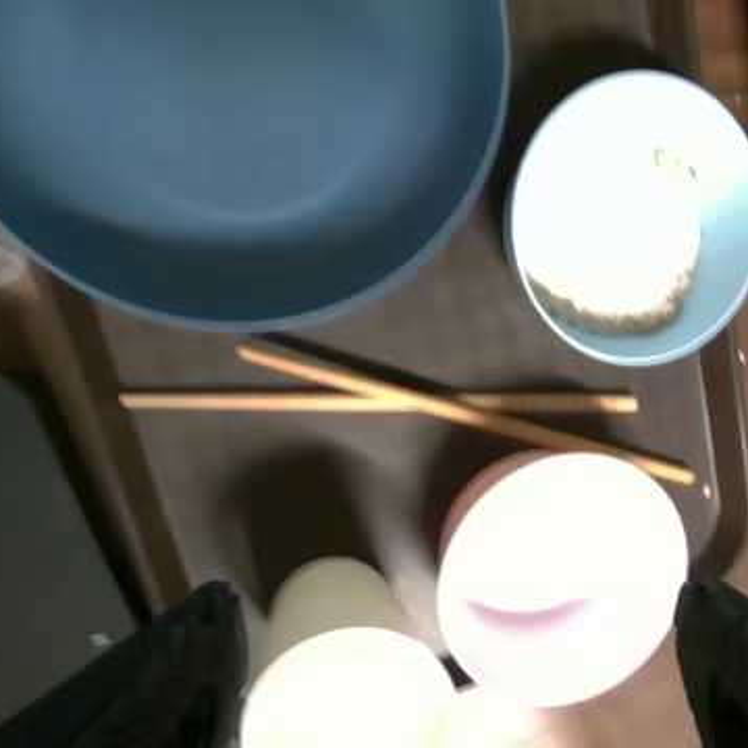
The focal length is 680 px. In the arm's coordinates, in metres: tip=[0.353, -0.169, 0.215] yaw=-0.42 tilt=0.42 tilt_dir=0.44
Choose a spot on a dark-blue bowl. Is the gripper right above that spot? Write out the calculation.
Dark-blue bowl: at (227, 152)
Where the gripper would land: (319, 383)
Gap right in the picture: about -0.035 m
Gap up in the picture: about 0.098 m
Picture right, in the arm's axes = (cos(yaw), sin(yaw)) = (cos(-0.42), sin(-0.42)) = (0.913, -0.408)
Picture up, in the arm's axes = (-sin(yaw), cos(yaw)) = (0.408, 0.913)
Move = gap right * picture right + gap up * picture up = -0.035 * (0.913, -0.408) + 0.098 * (0.408, 0.913) = (0.008, 0.104) m
Target = tip + move = (0.353, -0.169) + (0.008, 0.104) = (0.361, -0.065) m
Distance to move = sqrt(0.008^2 + 0.104^2) = 0.104 m
Lined up (within 0.02 m)? 0.104 >= 0.02, so no
